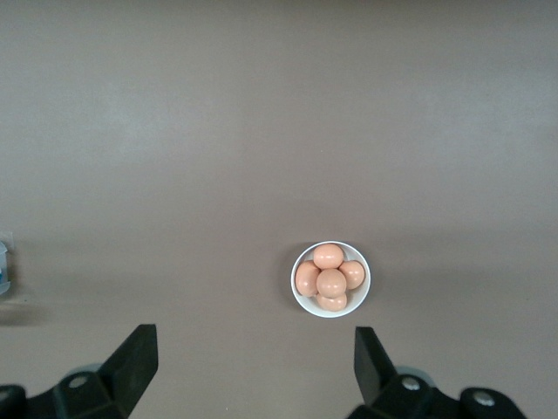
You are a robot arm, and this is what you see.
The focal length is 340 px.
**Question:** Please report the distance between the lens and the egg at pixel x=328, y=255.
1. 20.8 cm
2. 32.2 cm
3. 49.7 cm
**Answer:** 3

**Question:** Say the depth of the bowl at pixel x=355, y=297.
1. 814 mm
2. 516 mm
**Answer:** 2

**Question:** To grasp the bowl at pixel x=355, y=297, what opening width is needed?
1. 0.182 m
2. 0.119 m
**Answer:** 2

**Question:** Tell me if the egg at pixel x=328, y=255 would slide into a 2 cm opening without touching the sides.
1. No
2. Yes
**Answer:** 1

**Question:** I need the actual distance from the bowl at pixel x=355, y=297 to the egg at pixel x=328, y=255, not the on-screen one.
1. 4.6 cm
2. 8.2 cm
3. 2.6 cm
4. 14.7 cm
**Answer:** 2

